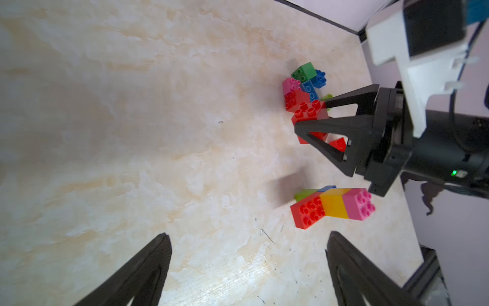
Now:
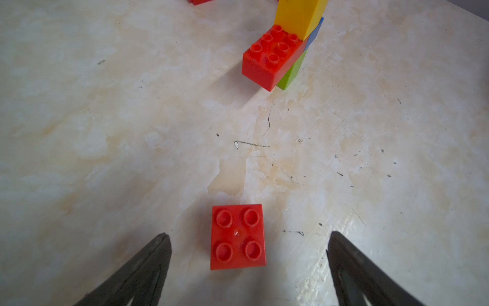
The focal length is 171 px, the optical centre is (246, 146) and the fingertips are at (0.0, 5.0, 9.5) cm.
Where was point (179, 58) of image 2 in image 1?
[261, 149]
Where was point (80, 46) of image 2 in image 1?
[214, 99]
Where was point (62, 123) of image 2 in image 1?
[186, 156]
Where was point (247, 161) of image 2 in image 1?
[261, 246]
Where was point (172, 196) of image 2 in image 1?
[220, 244]
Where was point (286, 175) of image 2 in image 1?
[274, 266]
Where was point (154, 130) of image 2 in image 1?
[228, 195]
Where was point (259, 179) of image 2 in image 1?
[261, 260]
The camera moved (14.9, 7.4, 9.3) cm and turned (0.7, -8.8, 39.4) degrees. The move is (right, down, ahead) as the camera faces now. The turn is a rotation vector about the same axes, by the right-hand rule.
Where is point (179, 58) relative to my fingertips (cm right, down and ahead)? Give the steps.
Same point in image 1: (261, 149)
Lens distortion: small
With the camera's turn undone = (261, 149) rotated by (-0.7, 8.8, -39.4) degrees = (285, 132)
Parallax in x = 285 - 179 = 106 px
Pixels from centre = 285 - 246 = 39 px
Depth = (focal length · move right - pixels from centre · move ahead) / parallax = (171 · 14.9 - 39 · 9.3) / 106 = (2547.9 - 362.7) / 106 = 2185.2 / 106 = 20.6 cm
Right of the camera ≈ -8.1 cm
Down from the camera ≈ -10.0 cm
Offset = (right, down, depth) - fingertips = (-8.1, -10.0, 20.6) - (0.0, 5.0, 9.5) = (-8.1, -15.0, 11.1) cm
Between the fingers? no
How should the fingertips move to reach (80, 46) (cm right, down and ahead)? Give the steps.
Same point in image 1: (214, 99)
Lens distortion: small
With the camera's turn undone = (214, 99) rotated by (-0.7, 8.8, -39.4) degrees = (218, 124)
Parallax in x = 218 - 80 = 138 px
Pixels from centre = 218 - 246 = -28 px
Depth = (focal length · move right - pixels from centre · move ahead) / parallax = (171 · 14.9 - (-28) · 9.3) / 138 = (2547.9 - (-260.4)) / 138 = 2808.3 / 138 = 20.4 cm
Right of the camera ≈ -19.9 cm
Down from the camera ≈ -11.2 cm
Offset = (right, down, depth) - fingertips = (-19.9, -11.2, 20.4) - (0.0, 5.0, 9.5) = (-19.9, -16.2, 10.9) cm
Between the fingers? no
